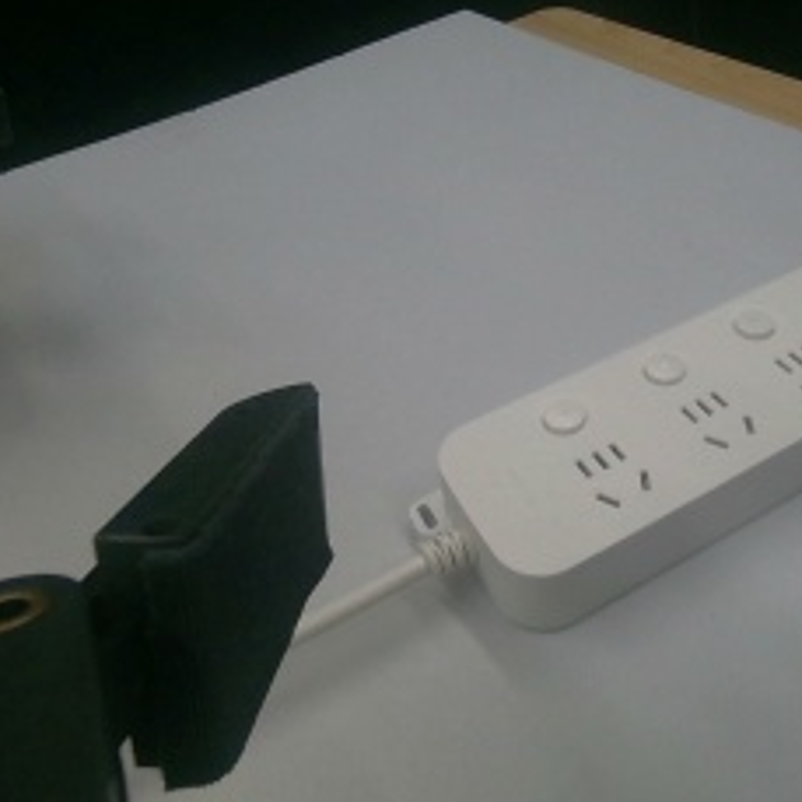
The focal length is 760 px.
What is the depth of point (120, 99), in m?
0.663
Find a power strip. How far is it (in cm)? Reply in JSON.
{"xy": [621, 467], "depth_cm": 24.1}
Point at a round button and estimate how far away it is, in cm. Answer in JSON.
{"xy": [562, 418], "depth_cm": 25.6}
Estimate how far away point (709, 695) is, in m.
0.219
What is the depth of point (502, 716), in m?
0.219
